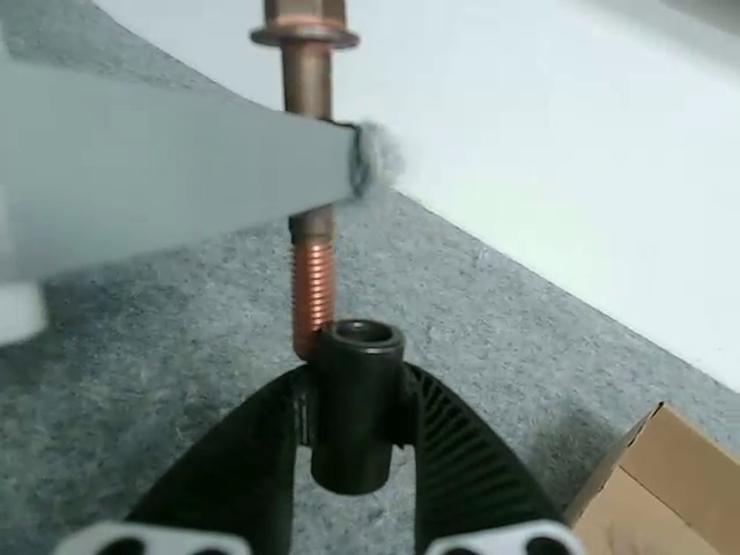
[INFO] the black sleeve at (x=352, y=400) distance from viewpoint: 112 mm.
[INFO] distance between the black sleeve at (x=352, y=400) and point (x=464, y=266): 318 mm.
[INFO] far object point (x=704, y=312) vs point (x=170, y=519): Point (x=704, y=312).
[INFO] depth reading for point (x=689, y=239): 398 mm.
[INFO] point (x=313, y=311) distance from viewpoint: 117 mm.
